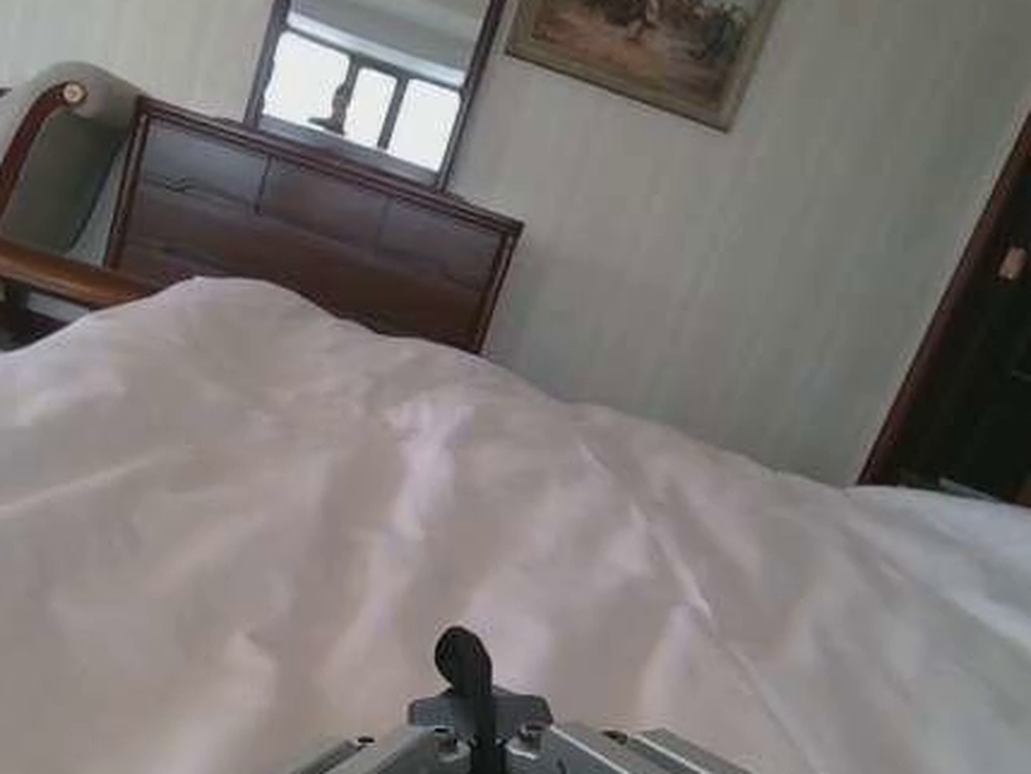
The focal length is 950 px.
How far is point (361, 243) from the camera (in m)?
2.795
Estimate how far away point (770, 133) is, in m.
3.219
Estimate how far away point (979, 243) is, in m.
3.228
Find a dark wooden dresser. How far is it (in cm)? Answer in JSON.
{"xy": [397, 255], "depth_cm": 280.7}
